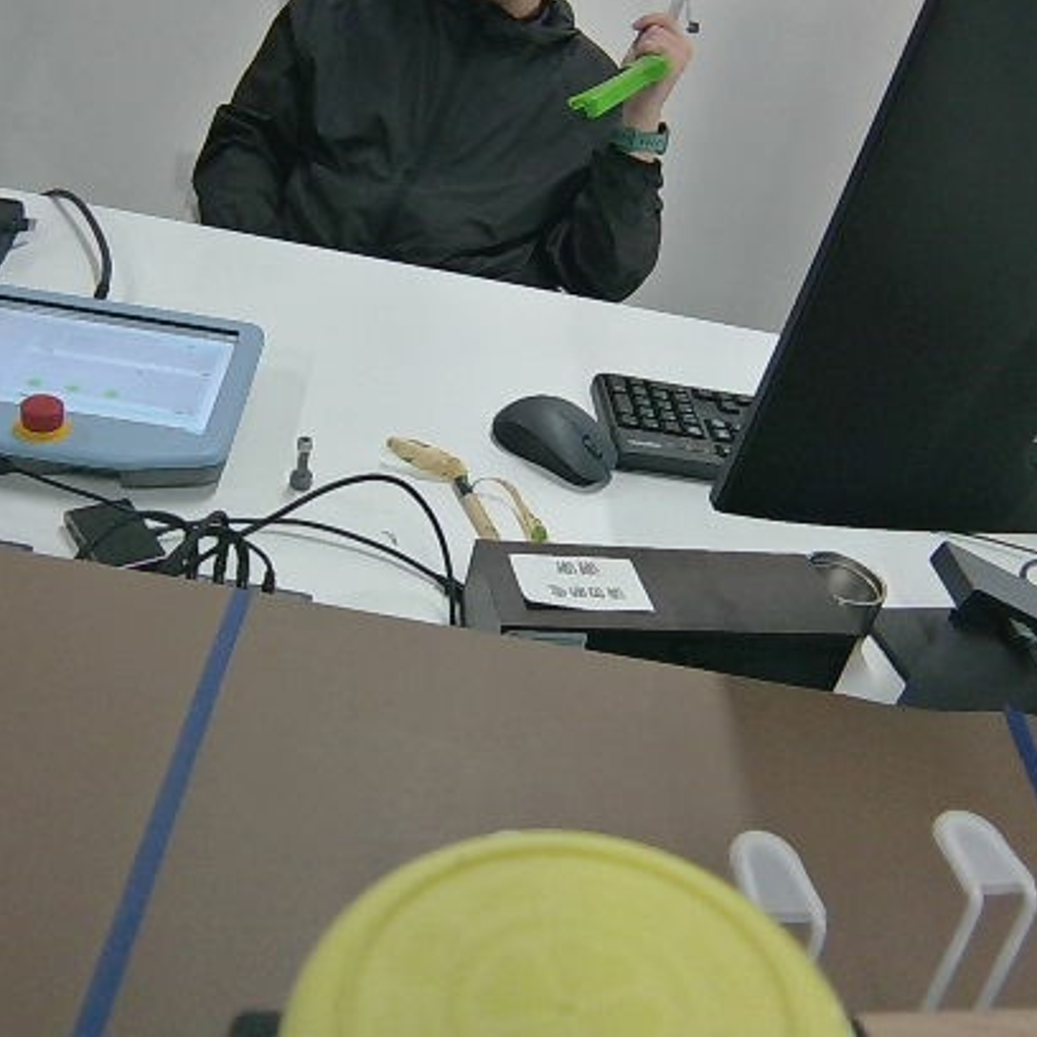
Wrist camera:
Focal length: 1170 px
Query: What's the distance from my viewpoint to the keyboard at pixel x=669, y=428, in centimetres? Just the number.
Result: 99.2
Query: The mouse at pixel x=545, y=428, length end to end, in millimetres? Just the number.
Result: 98
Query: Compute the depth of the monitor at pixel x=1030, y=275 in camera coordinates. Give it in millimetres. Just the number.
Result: 600
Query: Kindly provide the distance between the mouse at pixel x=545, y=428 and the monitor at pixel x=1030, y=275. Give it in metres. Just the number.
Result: 0.408
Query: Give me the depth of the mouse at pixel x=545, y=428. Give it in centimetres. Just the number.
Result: 93.5
